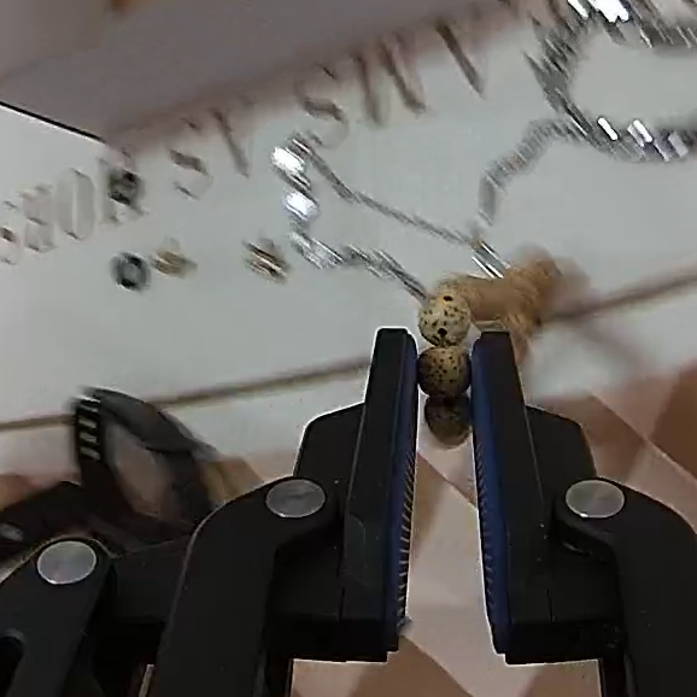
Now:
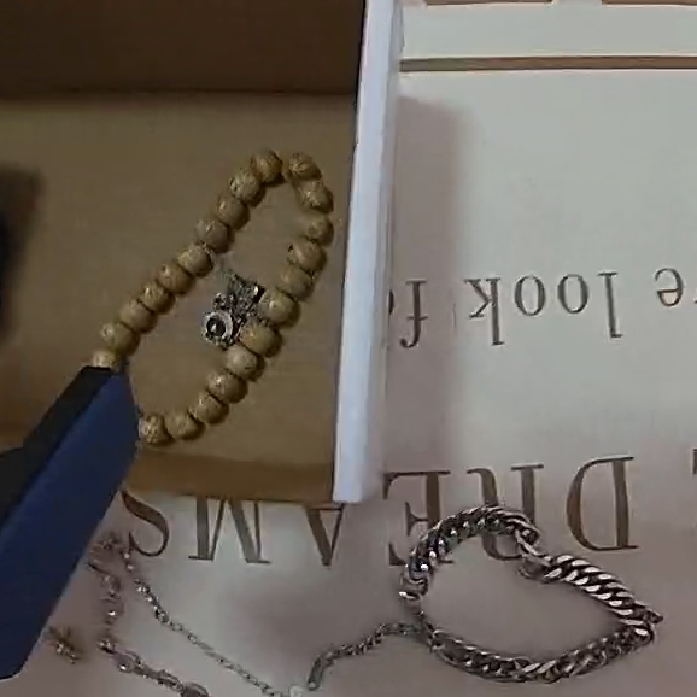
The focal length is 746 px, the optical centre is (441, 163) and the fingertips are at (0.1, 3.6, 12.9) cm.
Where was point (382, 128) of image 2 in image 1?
out of view
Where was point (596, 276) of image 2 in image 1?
out of view
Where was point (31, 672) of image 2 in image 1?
[243, 310]
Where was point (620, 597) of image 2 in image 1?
out of view
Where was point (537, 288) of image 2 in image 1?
out of view
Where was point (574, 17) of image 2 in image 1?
out of view
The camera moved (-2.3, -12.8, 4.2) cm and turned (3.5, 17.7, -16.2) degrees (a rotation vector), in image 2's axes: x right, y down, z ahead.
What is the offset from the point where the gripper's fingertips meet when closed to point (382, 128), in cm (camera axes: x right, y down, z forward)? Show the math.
Match in image 1: out of view, so can't triangulate
Depth ≈ 15.5 cm
Right of the camera = (x - centre x) × depth / focal length = (382 - 441) × 15.5 / 746 = -1.2 cm
Down from the camera = (y - centre y) × depth / focal length = (128 - 163) × 15.5 / 746 = -0.7 cm
From the fingertips = (right, down, depth) - fingertips = (-1.2, -0.7, 15.5) - (0.1, 3.6, 12.9) = (-1.3, -4.3, 2.6) cm
Would closing now pinch that exact spot? no
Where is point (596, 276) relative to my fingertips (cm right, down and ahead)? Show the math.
Match in image 1: out of view, so can't triangulate
Depth ≈ 21.7 cm
Right of the camera = (x - centre x) × depth / focal length = (596 - 441) × 21.7 / 746 = 4.5 cm
Down from the camera = (y - centre y) × depth / focal length = (276 - 163) × 21.7 / 746 = 3.3 cm
From the fingertips = (right, down, depth) - fingertips = (4.5, 3.3, 21.7) - (0.1, 3.6, 12.9) = (4.4, -0.3, 8.8) cm
Would closing now pinch that exact spot? no
